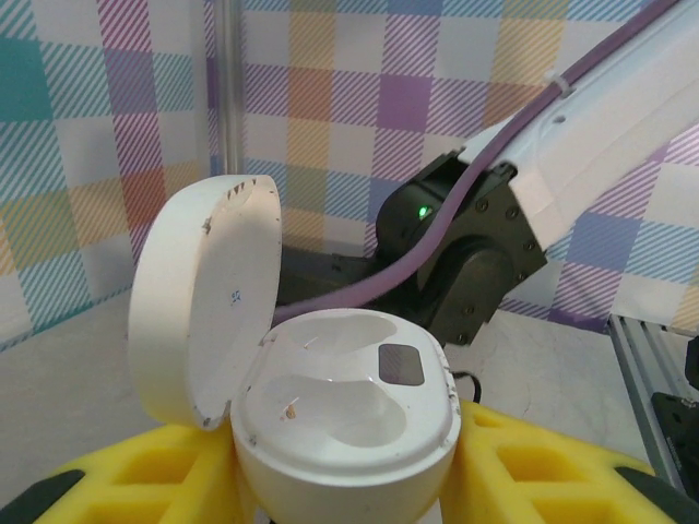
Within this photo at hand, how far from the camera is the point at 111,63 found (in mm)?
595

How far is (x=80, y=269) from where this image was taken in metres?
0.613

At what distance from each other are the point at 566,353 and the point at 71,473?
0.641 m

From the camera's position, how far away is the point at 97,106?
1.932ft

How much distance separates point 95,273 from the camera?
25.09 inches

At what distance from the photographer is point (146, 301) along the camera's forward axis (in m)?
0.064

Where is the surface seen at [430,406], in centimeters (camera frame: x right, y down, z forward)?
(1.5, 2.4, 7.3)

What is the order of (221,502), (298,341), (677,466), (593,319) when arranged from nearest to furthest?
(221,502), (298,341), (677,466), (593,319)

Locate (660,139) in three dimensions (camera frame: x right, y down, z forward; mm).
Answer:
(160, -63, 214)

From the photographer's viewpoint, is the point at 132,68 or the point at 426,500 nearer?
the point at 426,500

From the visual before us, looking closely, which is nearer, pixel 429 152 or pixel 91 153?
pixel 91 153

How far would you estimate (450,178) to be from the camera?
0.773ft

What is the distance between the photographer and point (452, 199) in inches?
7.91

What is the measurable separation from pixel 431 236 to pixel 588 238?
603 millimetres

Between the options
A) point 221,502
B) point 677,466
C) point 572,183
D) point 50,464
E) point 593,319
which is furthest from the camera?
point 593,319

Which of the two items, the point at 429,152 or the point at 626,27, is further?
the point at 429,152

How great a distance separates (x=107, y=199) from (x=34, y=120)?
0.145m

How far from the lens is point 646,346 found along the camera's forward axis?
2.037 ft

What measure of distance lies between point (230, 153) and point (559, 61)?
58.8 cm

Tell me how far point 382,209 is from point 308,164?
60.2cm

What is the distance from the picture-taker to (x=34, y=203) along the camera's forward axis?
0.534 metres

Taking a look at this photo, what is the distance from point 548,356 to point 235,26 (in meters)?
0.754

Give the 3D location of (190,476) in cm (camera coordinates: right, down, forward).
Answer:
(-2.3, 3.2, 6.3)
